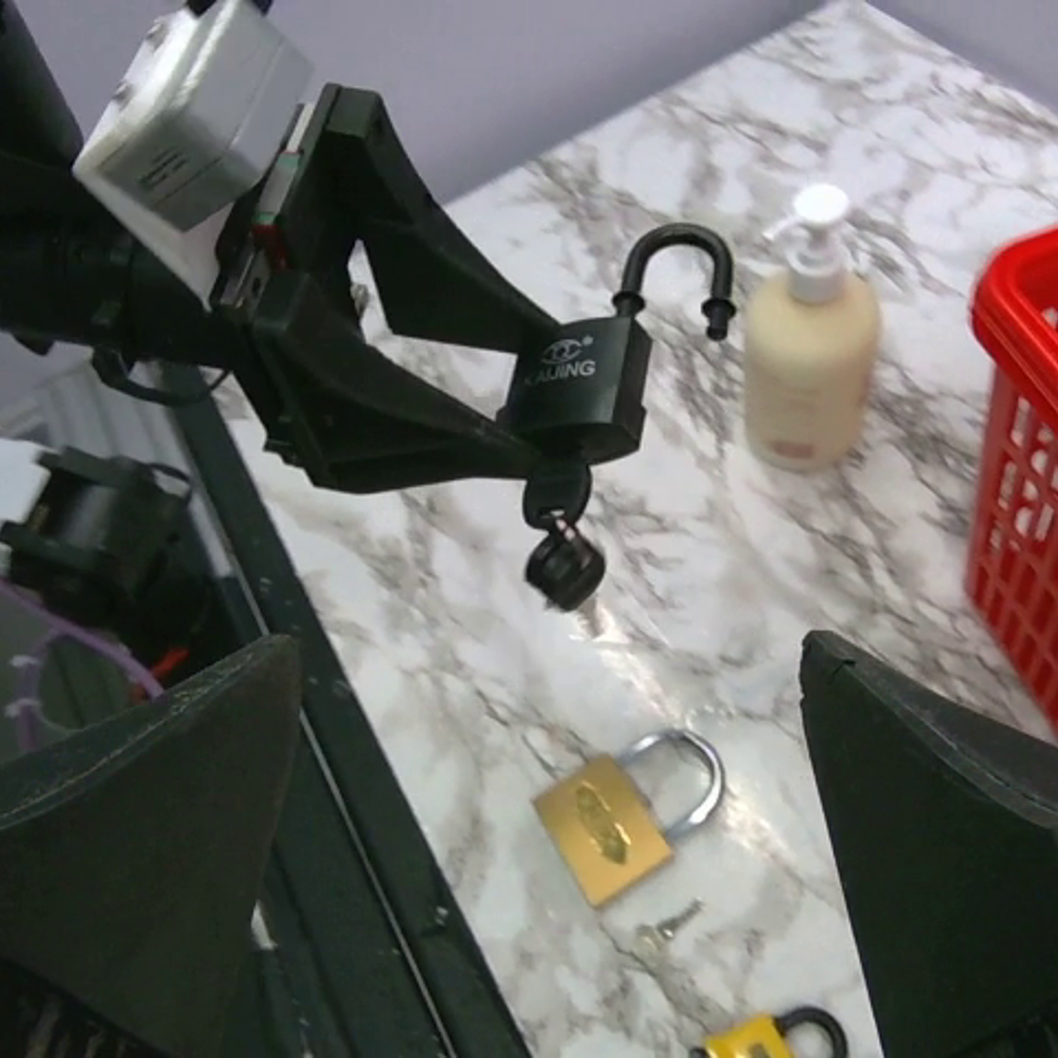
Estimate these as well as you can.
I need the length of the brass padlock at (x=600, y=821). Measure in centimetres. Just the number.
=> 10.2
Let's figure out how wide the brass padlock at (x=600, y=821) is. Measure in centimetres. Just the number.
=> 6.3
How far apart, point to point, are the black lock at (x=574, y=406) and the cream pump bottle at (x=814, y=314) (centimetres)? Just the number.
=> 22.7
